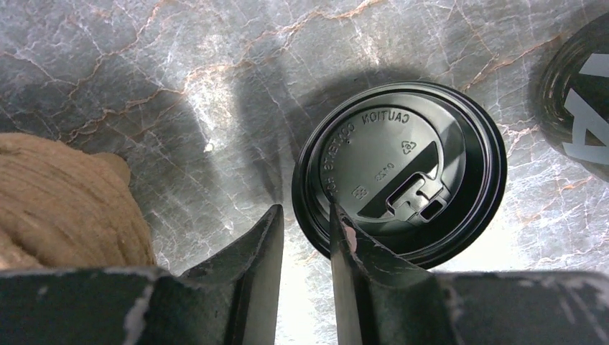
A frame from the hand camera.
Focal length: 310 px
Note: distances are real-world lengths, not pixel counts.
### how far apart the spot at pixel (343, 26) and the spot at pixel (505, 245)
15.7cm

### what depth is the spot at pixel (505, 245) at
18.4cm

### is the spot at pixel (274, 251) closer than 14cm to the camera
yes

